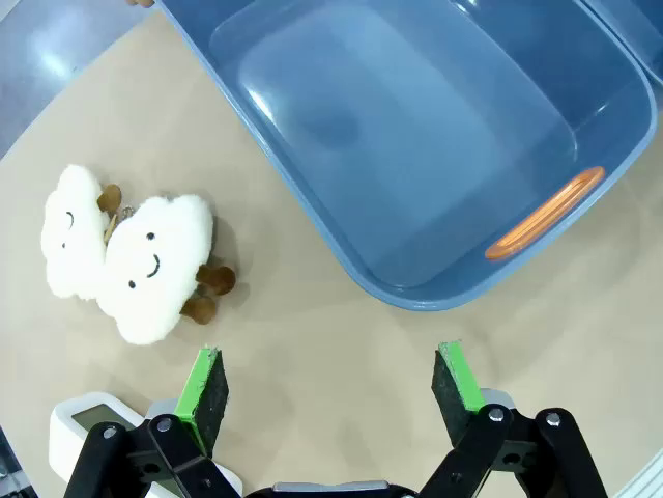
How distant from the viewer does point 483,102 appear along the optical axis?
237 mm

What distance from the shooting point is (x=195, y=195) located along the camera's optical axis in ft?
0.77

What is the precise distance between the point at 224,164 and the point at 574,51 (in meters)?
0.25

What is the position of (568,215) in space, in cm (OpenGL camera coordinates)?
(10.1, 1.7, -13.8)

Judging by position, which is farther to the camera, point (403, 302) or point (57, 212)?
point (57, 212)

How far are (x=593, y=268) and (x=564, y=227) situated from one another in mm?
124

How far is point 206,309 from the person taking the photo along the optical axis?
0.768 feet

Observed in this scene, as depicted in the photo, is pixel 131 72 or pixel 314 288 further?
pixel 131 72

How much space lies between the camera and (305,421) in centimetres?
23.1

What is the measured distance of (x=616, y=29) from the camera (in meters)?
0.14

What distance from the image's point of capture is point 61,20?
1199 millimetres

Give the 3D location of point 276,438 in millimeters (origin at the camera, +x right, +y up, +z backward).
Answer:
(-37, -124, -232)

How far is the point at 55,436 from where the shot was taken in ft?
0.58

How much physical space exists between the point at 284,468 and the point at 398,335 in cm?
12.1

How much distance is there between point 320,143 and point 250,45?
107mm

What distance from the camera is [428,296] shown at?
15.5cm

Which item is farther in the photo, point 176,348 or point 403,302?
point 176,348
